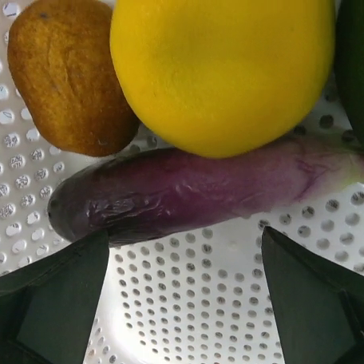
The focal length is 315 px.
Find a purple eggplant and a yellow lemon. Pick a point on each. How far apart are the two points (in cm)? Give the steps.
Purple eggplant: pixel (195, 192), depth ≈ 13.3 cm
Yellow lemon: pixel (219, 67), depth ≈ 8.9 cm
Difference across the image ≈ 3.6 cm
Depth difference = 13.3 - 8.9 = 4.4 cm
Straight-line distance = sqrt(difference across the image^2 + depth difference^2) = sqrt(3.6^2 + 4.4^2) = 5.7 cm
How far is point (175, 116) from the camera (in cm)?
10.2
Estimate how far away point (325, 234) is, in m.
0.165
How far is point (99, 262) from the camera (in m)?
0.133
